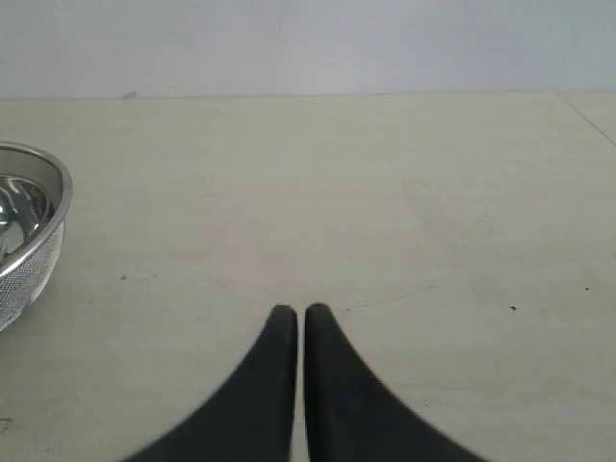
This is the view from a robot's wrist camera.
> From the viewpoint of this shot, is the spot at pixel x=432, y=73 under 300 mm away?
No
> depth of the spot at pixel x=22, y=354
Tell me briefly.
Close to 305 mm.
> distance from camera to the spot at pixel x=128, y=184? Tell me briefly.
Maybe 474 mm.
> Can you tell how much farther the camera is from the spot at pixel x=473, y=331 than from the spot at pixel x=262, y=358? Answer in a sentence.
My estimate is 233 mm.
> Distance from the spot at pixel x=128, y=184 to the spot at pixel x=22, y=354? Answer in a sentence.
I get 206 mm.
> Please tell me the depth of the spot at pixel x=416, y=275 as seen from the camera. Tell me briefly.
Roughly 365 mm from the viewpoint.
